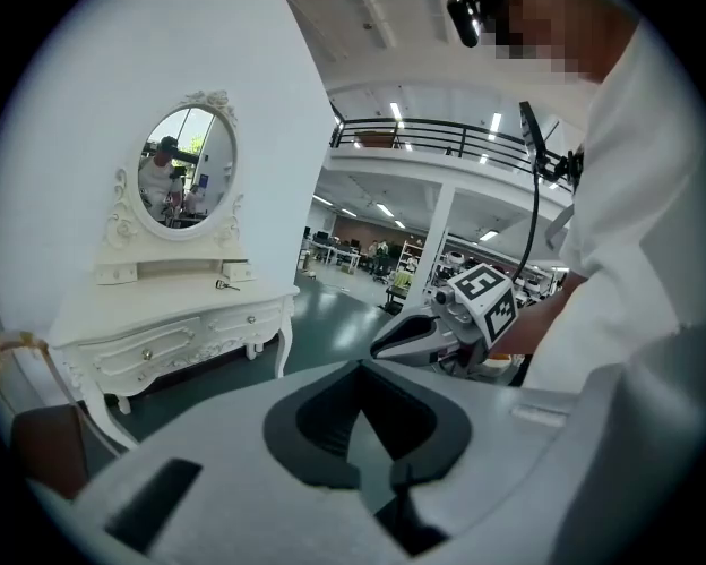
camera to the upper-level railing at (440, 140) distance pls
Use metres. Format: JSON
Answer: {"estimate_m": 2.73}
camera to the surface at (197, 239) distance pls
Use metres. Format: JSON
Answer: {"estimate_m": 0.68}
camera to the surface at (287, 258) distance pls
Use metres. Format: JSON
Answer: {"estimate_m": 1.42}
